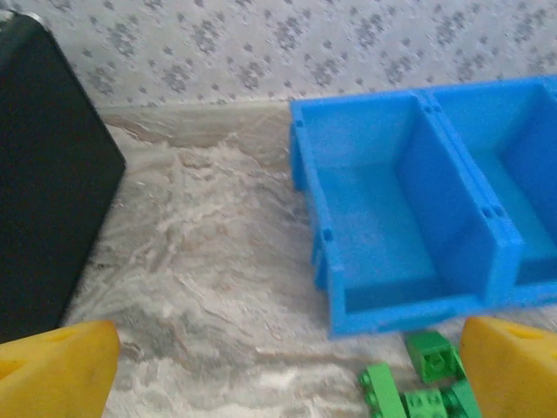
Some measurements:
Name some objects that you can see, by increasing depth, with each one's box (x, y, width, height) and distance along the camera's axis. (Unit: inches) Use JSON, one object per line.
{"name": "green toy brick", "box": [359, 363, 47, 55], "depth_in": 11.6}
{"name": "green toy brick", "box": [406, 331, 60, 53], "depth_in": 12.5}
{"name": "black box", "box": [0, 14, 125, 329], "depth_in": 13.1}
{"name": "blue plastic bin", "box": [291, 91, 225, 245], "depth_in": 15.9}
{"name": "blue plastic bin", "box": [430, 78, 127, 228], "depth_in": 17.8}

